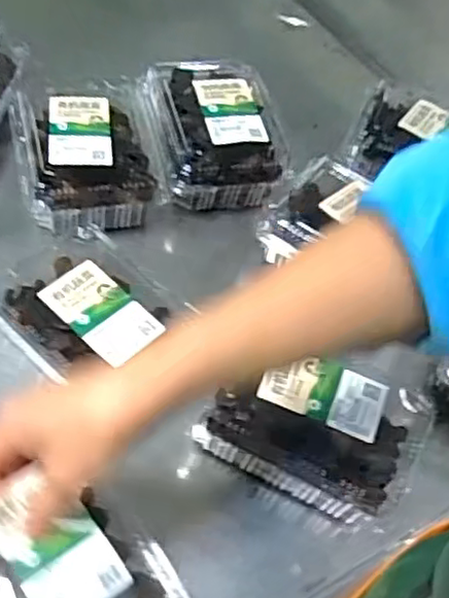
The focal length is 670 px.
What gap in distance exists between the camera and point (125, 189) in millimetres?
627

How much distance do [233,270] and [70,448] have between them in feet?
1.179

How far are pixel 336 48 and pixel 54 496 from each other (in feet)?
2.530

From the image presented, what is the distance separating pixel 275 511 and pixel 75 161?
36.0 cm

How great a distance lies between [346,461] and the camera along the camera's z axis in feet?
1.733

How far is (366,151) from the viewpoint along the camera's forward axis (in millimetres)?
735

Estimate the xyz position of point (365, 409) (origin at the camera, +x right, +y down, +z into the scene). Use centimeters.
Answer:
(10.6, 8.6, 52.1)

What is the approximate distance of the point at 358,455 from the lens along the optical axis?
1.754ft

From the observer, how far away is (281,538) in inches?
20.02

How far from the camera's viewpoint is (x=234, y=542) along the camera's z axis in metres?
0.492

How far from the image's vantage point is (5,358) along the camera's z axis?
21.72 inches

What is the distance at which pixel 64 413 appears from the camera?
0.340m

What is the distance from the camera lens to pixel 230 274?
66.4 centimetres

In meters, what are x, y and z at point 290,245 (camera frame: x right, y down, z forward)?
(0.057, -0.045, 0.629)

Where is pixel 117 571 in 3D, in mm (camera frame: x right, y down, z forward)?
(-62, 161, 371)
